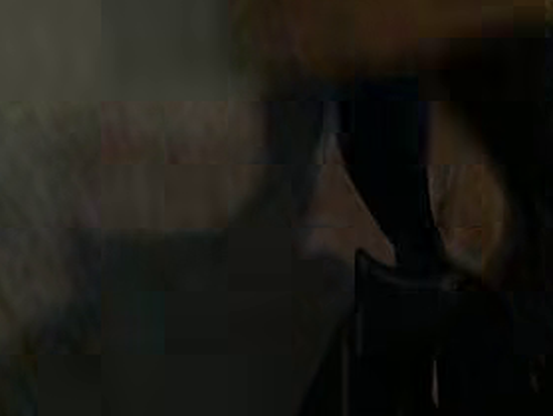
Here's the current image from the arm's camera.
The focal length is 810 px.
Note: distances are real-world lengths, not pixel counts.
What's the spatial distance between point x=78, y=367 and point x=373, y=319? ~2.5 inches
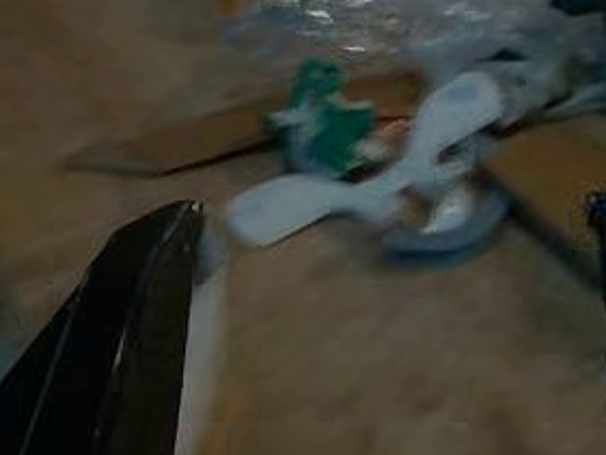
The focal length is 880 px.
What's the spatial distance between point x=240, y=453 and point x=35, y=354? ~5.8 inches
